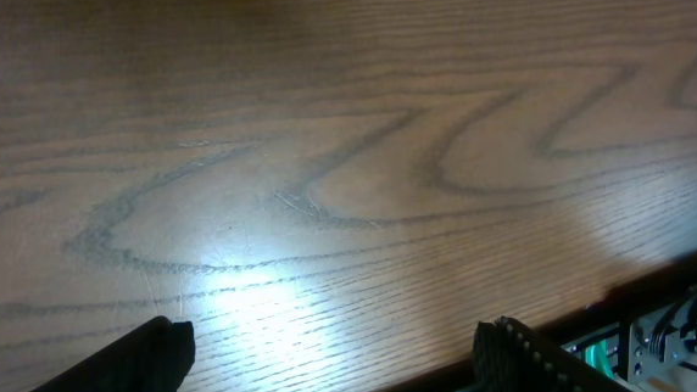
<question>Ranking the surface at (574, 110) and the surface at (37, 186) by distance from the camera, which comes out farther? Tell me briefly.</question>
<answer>The surface at (574, 110) is the more distant one.</answer>
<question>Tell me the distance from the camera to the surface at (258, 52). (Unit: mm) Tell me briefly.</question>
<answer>Approximately 218 mm.</answer>
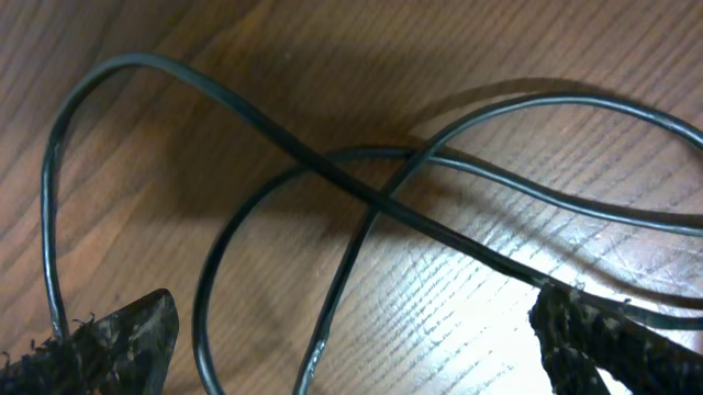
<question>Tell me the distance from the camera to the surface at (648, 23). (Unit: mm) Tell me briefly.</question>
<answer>Approximately 123 mm.</answer>
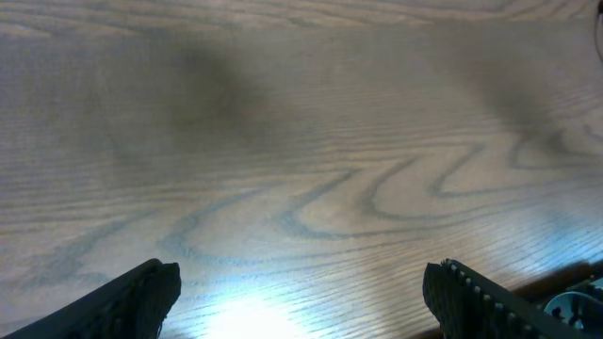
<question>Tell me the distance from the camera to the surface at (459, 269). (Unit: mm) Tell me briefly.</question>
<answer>Approximately 85 mm.</answer>
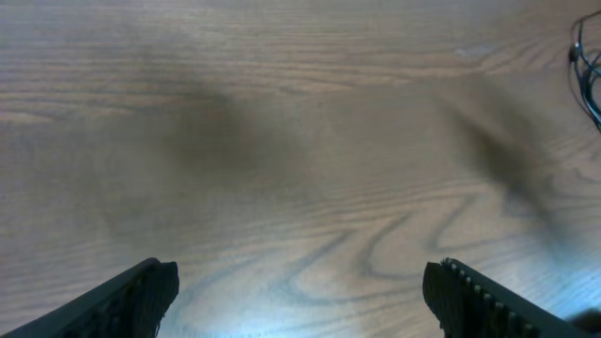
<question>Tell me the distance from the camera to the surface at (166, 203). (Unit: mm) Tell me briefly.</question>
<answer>Approximately 309 mm.</answer>
